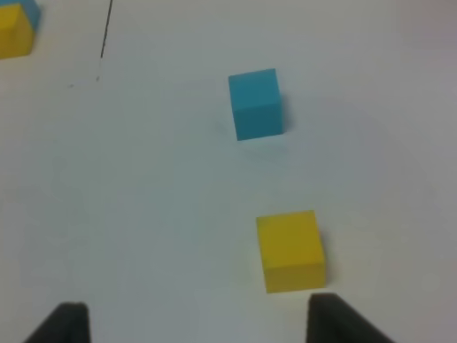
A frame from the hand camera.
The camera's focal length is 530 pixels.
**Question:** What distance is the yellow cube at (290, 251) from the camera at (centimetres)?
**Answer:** 35.5 centimetres

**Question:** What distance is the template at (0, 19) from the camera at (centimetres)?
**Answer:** 55.4 centimetres

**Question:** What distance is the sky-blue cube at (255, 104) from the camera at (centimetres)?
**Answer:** 43.1 centimetres

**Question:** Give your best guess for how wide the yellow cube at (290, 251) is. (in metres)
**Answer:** 0.040 metres

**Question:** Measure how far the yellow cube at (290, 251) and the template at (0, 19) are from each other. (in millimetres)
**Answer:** 389 millimetres

